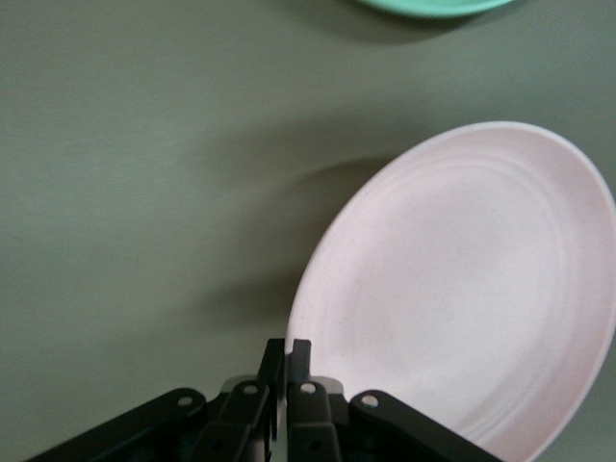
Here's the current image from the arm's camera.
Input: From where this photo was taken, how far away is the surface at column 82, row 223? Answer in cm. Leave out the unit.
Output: 19.5
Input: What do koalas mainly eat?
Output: Koalas mainly eat eucalyptus leaves.
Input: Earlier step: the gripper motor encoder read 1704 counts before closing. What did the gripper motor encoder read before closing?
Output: 1704 counts
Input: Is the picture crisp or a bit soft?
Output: It is a bit soft and grainy.
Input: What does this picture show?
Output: A black robot gripper is at the edge of a pale pink plate above a grey-green surface, with part of a green object at the top.
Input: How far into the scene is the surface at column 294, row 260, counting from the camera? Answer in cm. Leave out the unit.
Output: 21.3
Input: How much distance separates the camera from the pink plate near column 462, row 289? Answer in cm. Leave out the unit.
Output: 18.2
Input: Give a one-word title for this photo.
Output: Tableware
